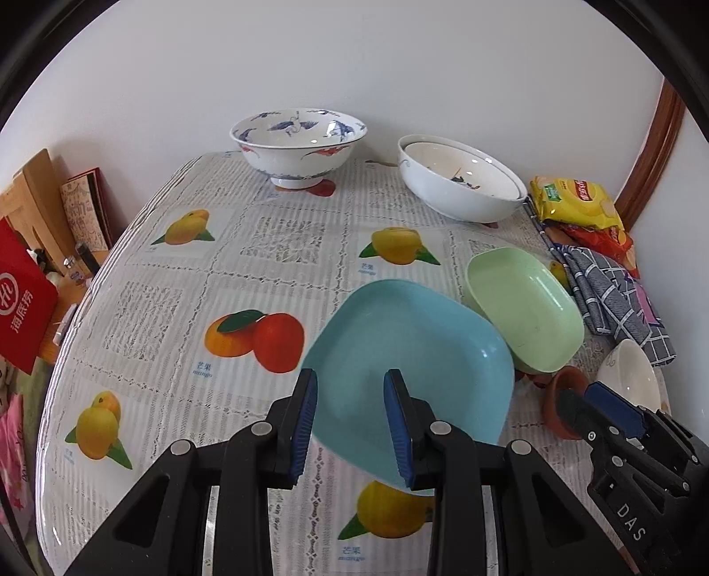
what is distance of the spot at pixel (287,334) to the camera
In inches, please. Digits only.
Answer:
8.4
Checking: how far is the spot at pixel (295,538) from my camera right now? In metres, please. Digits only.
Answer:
0.126
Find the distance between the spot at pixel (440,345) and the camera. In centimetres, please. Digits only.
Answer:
20.3
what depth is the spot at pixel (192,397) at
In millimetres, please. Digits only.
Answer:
172
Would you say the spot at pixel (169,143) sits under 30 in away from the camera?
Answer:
yes
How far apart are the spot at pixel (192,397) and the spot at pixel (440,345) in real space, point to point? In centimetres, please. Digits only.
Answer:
19.5
